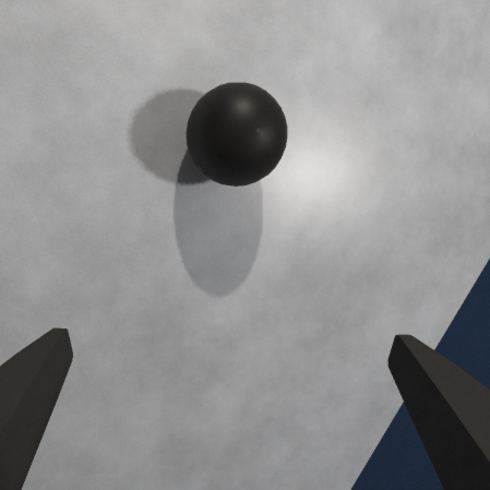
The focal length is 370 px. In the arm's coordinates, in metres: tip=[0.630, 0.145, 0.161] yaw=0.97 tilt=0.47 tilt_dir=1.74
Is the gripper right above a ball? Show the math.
Ball: at (237, 133)
Spot straight below the gripper: (141, 239)
Error right in the image ≈ 0.047 m
Error up in the image ≈ 0.071 m
Image right, in the arm's axes = (cos(yaw), sin(yaw)) = (cos(0.97), sin(0.97)) = (0.565, 0.825)
Image up, in the arm's axes = (-sin(yaw), cos(yaw)) = (-0.825, 0.565)
Move = error right × image right + error up × image up = 0.047 × (0.565, 0.825) + 0.071 × (-0.825, 0.565) = (-0.032, 0.079) m
Target = tip + move = (0.630, 0.145) + (-0.032, 0.079) = (0.598, 0.224) m
Length of the move = √((-0.032)² + 0.079²) = 0.085 m
Lined up (within 0.02 m)? 0.085 ≥ 0.02, so no
